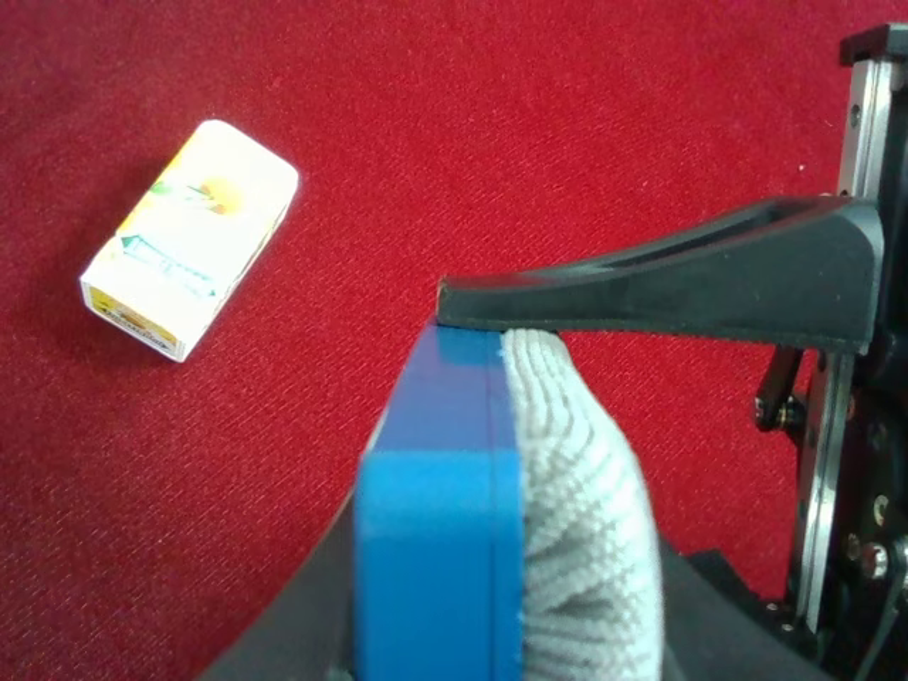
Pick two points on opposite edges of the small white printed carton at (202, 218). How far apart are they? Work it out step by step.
Real size: about 8.6 cm
Opposite edges: (124, 331), (256, 141)
Apparent size = sqrt((256 - 124)^2 + (331 - 141)^2) = 231 px
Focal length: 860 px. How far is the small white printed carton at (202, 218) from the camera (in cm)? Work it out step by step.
Depth = focal length * real size / apparent size = 860 * 8.6 / 231 = 32.0 cm
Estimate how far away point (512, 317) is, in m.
0.143
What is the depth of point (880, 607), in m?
0.151
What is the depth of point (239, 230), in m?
0.316
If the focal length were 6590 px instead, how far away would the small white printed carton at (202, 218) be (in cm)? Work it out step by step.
Depth = focal length * real size / apparent size = 6590 * 8.6 / 231 = 245.3 cm
